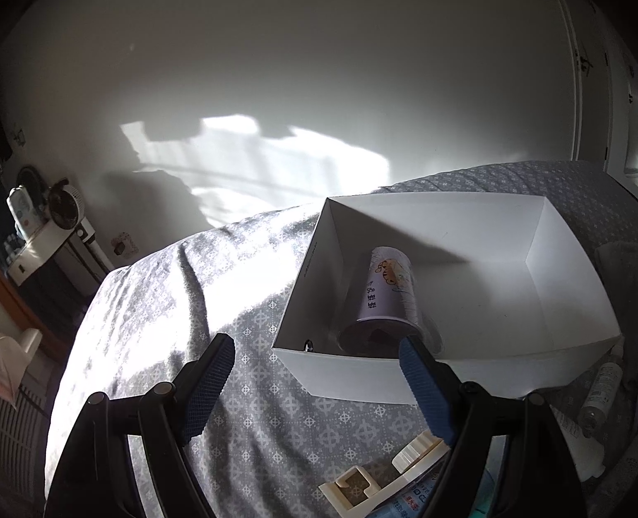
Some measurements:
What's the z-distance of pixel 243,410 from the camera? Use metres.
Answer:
0.238 metres
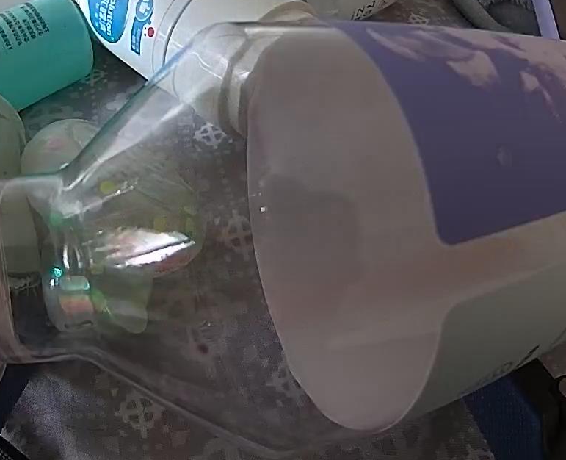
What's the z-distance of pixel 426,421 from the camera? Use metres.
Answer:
0.102 metres
